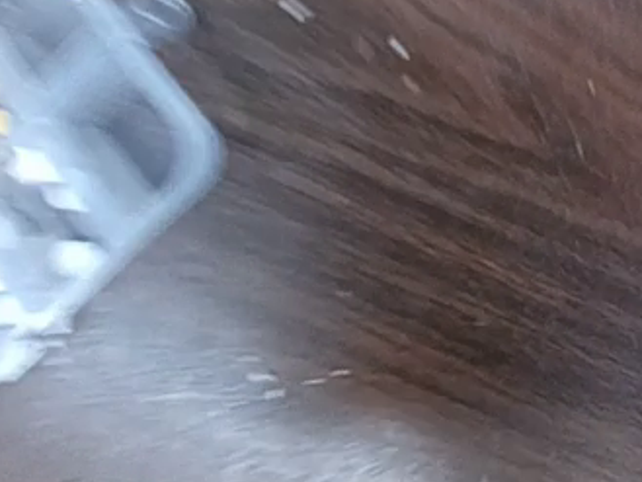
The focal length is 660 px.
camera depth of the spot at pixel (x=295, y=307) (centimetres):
13.7
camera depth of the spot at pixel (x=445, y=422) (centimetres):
13.8
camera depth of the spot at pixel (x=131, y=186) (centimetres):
13.5
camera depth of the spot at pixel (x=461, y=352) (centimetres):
13.5
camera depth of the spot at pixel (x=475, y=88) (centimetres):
12.8
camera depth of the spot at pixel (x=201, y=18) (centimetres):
13.0
